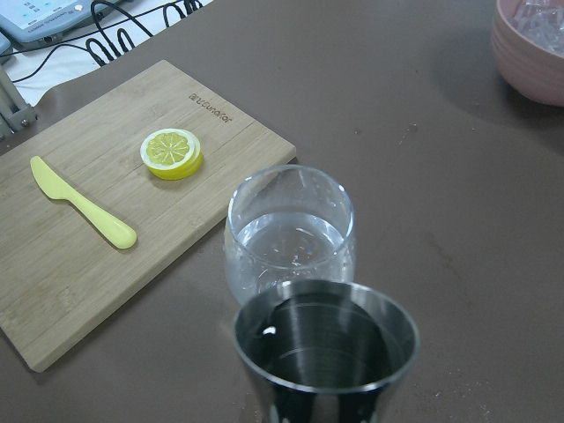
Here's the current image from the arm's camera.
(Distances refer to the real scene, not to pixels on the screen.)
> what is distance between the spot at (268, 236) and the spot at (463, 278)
Around 9.7 inches, point to point.
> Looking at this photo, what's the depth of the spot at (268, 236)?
That's 9.2 inches.
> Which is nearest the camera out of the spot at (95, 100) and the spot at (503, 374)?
The nearer one is the spot at (503, 374).
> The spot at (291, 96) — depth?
Roughly 21.1 inches.
